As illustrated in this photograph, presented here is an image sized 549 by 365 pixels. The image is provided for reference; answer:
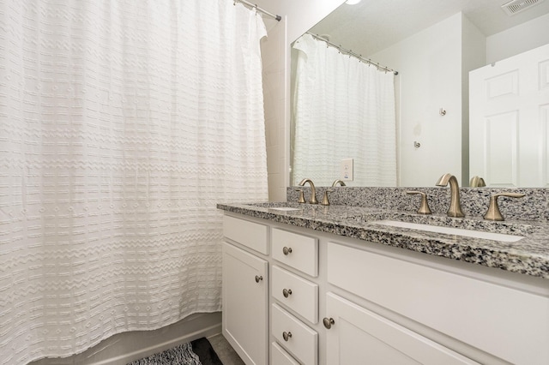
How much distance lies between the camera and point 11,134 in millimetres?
963

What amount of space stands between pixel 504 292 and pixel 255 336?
0.91m

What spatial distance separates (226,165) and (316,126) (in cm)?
61

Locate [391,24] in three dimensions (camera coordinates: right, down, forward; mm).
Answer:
(537, -726, 1161)

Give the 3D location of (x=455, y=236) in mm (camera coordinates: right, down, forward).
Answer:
(351, 106, 492)

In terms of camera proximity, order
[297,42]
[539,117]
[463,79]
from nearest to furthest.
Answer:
1. [539,117]
2. [463,79]
3. [297,42]

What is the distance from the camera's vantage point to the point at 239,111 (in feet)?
5.25

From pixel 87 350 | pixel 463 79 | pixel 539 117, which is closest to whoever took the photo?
pixel 539 117

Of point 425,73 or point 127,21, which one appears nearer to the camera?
point 425,73

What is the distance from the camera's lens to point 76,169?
1097mm

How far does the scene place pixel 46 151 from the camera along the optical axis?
1055 mm

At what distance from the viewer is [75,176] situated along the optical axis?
3.59 ft

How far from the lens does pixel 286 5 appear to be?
1768 millimetres

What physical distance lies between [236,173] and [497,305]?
4.38 feet

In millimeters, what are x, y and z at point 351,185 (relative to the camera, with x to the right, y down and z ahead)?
(406, 16, 1338)

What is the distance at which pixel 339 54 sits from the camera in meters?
1.45

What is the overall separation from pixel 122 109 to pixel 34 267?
30.2 inches

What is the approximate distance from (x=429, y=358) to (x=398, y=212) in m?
0.62

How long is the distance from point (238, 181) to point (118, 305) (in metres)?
0.88

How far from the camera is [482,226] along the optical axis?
2.32 feet

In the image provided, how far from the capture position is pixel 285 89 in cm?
177

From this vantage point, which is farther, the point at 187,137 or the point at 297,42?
the point at 297,42

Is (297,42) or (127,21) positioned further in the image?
(297,42)
